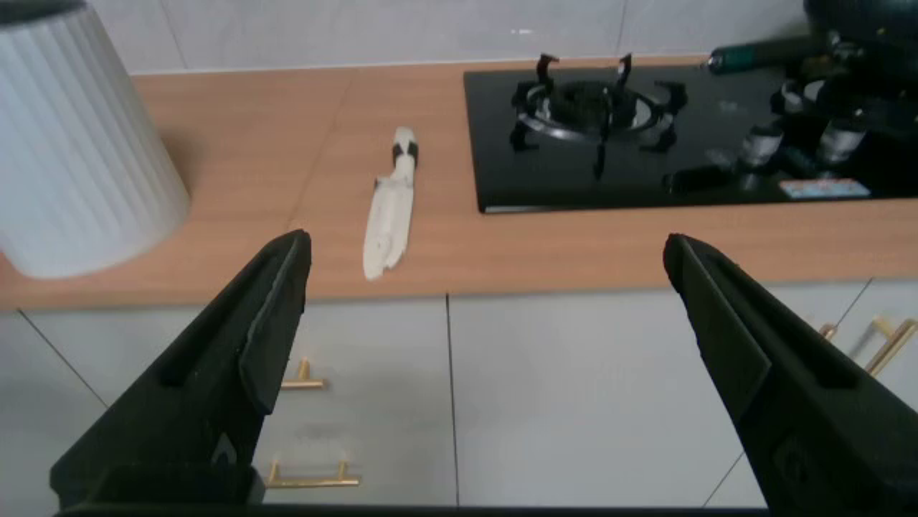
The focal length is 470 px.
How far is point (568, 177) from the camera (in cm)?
51.7
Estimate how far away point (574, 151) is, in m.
0.56
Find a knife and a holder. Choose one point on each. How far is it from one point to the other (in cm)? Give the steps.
Knife: at (390, 219), depth: about 44.2 cm
Holder: at (79, 144), depth: about 36.9 cm
Offset in the image plane: about 24.6 cm
Depth offset = 44.2 - 36.9 = 7.3 cm
Total distance = sqrt(offset in the image plane^2 + depth offset^2) = sqrt(24.6^2 + 7.3^2) = 25.7 cm
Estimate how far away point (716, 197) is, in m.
0.49
